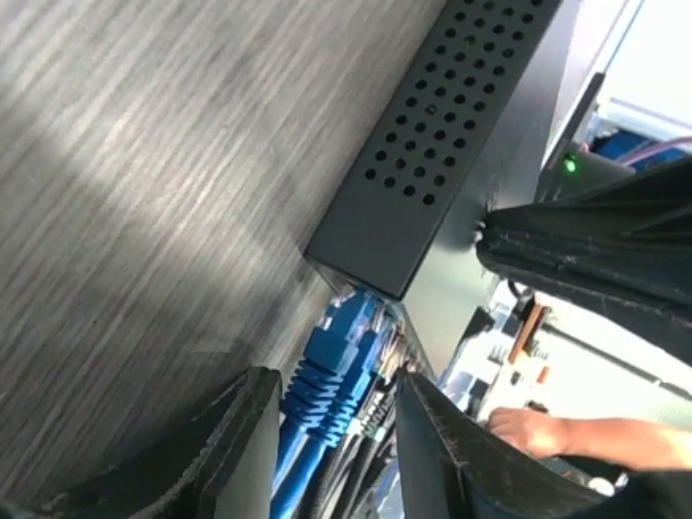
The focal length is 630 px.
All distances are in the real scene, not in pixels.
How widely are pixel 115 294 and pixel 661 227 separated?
0.502ft

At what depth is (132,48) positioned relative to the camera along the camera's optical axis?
72mm

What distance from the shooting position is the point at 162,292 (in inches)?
3.87

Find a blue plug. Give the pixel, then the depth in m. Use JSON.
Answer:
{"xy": [340, 349], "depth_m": 0.146}

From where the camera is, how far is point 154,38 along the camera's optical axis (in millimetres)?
74

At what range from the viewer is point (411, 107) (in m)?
0.149

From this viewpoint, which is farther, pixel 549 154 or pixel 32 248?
pixel 549 154

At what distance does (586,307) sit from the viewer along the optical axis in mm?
181

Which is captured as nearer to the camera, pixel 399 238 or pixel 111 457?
pixel 111 457

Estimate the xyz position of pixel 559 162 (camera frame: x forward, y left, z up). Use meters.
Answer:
(0.532, -0.181, 0.081)

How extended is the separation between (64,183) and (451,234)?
4.05 inches

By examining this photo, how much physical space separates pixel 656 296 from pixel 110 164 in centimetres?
14.8

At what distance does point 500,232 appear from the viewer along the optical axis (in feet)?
0.614

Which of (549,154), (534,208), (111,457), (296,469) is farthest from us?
(549,154)

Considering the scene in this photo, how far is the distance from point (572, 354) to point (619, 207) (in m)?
3.103

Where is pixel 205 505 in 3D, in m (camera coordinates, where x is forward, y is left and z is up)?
(0.077, 0.018, -0.031)

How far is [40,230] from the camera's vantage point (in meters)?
0.071

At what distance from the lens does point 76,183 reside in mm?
73
